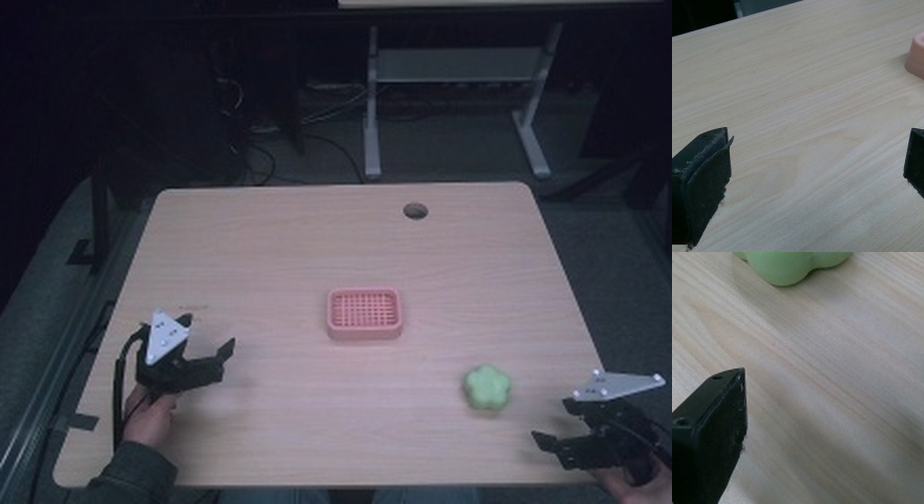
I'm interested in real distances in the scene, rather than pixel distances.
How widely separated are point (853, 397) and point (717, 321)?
0.073 meters

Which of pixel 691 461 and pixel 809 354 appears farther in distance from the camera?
pixel 809 354

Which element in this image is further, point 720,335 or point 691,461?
point 720,335

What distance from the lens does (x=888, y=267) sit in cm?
14.0

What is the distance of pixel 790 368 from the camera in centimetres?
13.2

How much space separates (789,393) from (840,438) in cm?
2.9

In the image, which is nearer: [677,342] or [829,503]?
[829,503]

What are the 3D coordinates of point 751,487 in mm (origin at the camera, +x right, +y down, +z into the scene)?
(-18, 43, 121)

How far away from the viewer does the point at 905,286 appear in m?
0.136

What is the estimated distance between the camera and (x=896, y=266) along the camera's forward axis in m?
0.140

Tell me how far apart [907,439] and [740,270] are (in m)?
0.112

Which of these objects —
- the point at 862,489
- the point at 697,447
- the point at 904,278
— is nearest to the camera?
the point at 697,447

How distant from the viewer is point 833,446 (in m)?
0.121

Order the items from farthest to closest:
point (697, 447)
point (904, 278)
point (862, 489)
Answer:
1. point (904, 278)
2. point (862, 489)
3. point (697, 447)

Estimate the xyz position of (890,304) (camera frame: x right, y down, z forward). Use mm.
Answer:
(44, -35, 135)

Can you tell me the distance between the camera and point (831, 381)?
0.420 ft

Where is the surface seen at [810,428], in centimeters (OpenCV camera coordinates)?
(0.6, 2.1, 12.4)

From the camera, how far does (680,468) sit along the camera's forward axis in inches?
2.63

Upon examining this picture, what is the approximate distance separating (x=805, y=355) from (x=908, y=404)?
49mm

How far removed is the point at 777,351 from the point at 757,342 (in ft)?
0.033

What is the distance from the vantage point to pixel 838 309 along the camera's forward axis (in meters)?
0.136

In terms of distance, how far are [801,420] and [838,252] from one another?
0.075m

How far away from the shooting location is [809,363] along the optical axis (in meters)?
0.131
